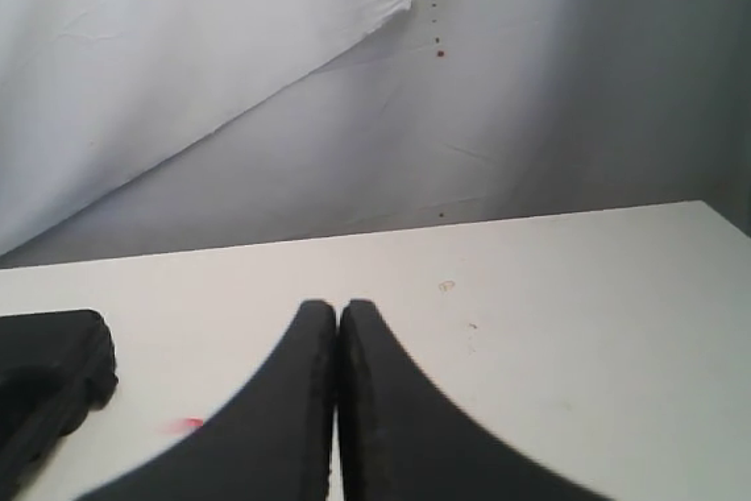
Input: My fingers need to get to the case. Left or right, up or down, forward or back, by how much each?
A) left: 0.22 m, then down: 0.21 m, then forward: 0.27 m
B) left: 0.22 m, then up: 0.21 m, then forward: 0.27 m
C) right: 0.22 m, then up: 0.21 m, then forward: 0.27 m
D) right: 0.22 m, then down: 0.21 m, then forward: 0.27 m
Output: A) left: 0.22 m, then down: 0.21 m, then forward: 0.27 m
